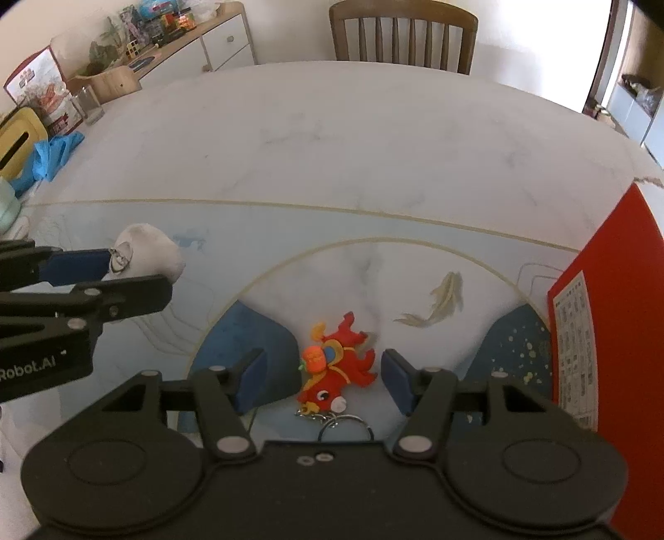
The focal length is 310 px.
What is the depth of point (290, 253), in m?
0.211
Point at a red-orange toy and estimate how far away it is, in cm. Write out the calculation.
Position in the image: (342, 368)
Edge pixels: (335, 332), (337, 413)
Apparent size = √((337 - 335)² + (413 - 332)²) = 81 px
Physical size ≈ 4.6 cm
Distance from the camera = focal length · physical size / apparent size = 310 · 4.6 / 81 = 17.6 cm
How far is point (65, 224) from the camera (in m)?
0.274
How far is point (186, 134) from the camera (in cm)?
31.5
